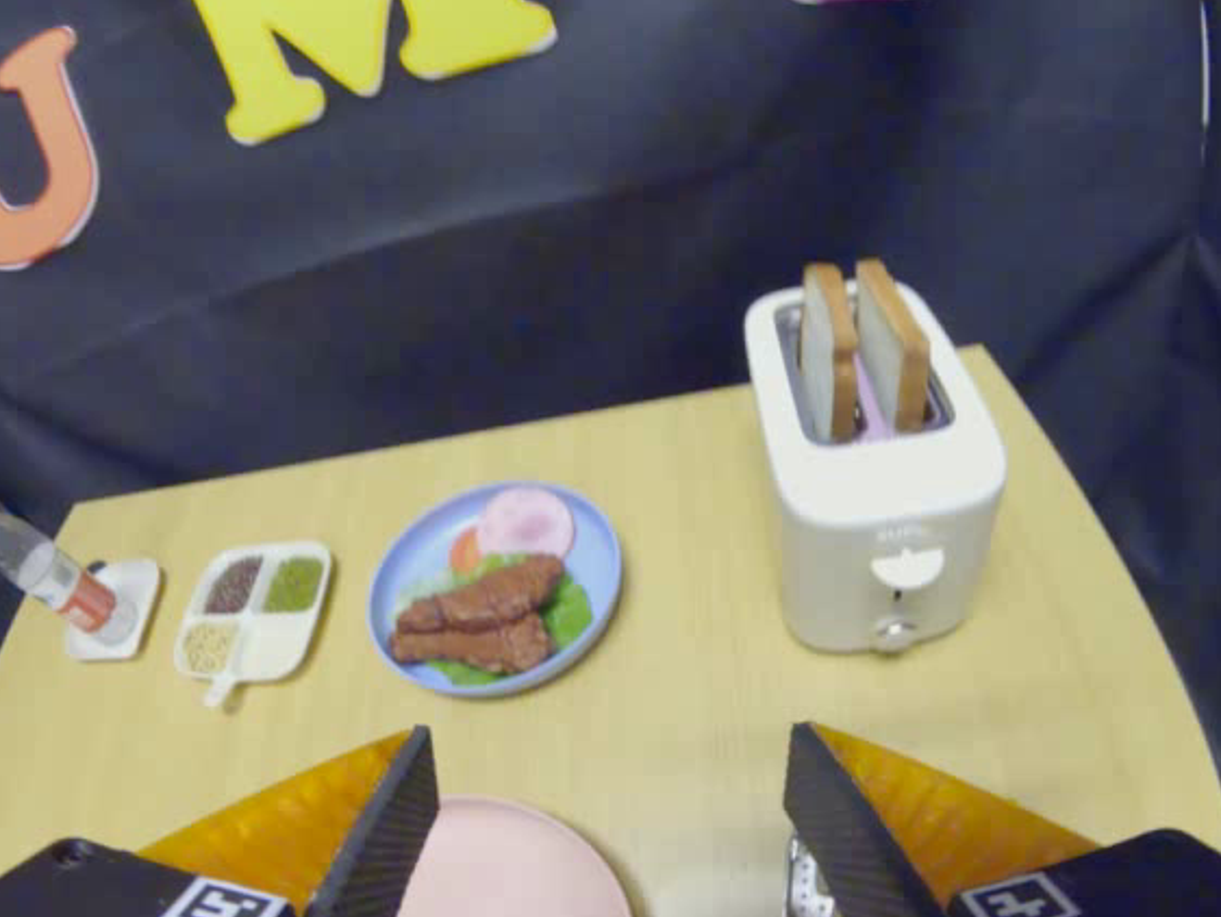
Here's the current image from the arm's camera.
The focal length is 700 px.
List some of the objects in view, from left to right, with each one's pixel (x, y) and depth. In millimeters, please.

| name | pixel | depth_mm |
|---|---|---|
| white divided sauce dish | [227, 644] | 493 |
| blue plate | [418, 559] | 533 |
| brown meat | [509, 594] | 466 |
| brown meat | [520, 644] | 435 |
| bread slice | [828, 335] | 365 |
| white toaster | [885, 537] | 316 |
| bread slice | [894, 350] | 356 |

